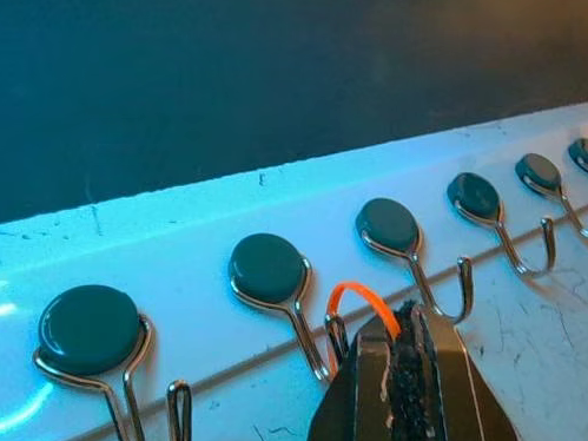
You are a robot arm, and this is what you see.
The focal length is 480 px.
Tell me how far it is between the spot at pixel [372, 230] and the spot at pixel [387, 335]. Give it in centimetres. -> I'd say 7.2 centimetres.
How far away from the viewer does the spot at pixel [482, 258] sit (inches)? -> 7.0 inches from the camera.
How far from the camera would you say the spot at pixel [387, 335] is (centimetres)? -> Roughly 9.4 centimetres from the viewpoint.
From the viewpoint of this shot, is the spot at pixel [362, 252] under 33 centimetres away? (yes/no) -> Yes.
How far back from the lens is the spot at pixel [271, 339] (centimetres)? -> Roughly 13.4 centimetres from the viewpoint.
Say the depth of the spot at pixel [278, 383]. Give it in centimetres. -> Roughly 12.8 centimetres.
